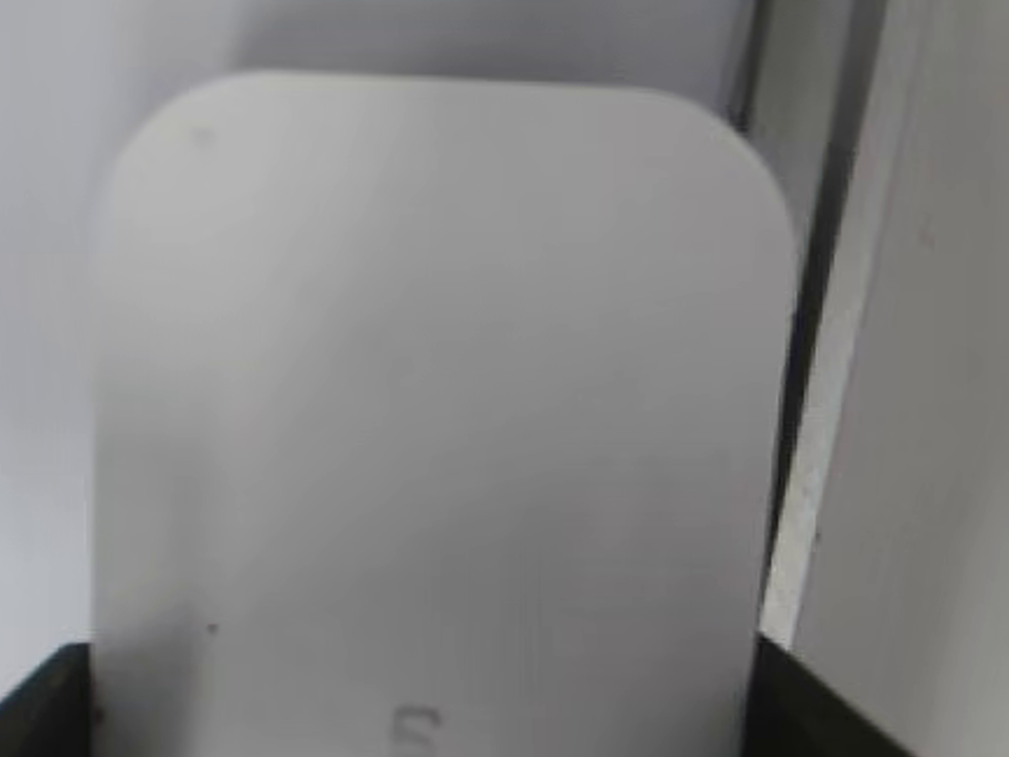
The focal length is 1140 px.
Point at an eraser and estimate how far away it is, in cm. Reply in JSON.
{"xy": [425, 422], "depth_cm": 10.3}
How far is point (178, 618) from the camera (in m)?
0.107
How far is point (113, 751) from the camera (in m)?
0.106
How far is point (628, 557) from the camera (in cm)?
10.5
